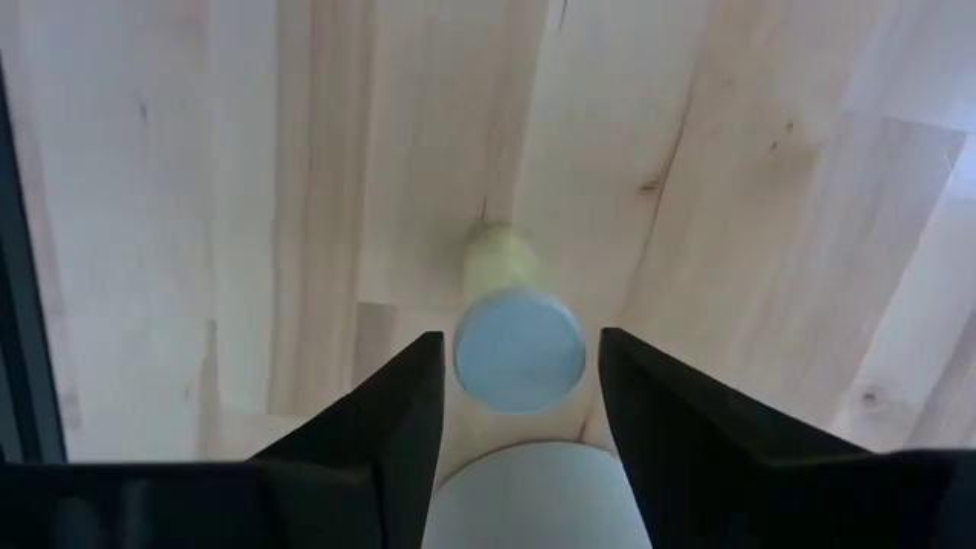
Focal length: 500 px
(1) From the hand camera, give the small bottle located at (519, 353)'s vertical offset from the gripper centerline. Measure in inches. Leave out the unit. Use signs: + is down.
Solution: -0.3
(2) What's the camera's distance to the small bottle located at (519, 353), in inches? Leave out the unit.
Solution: 3.7
